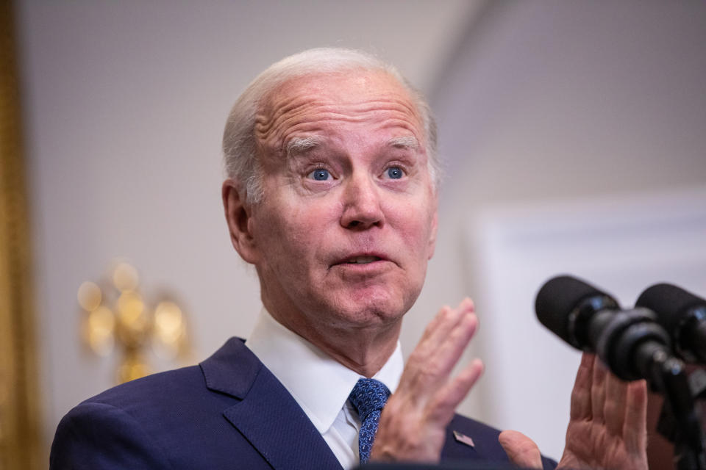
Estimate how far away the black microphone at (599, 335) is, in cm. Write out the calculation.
Opposite edges: (547, 280), (679, 366)
Actual size across the view: about 11.1 cm
Size in the image = sqrt((679 - 547)^2 + (366 - 280)^2) = 158 px
Focal length: about 3640 px
Distance = focal length * actual size / size in the image = 3640 * 11.1 / 158 = 255.7 cm
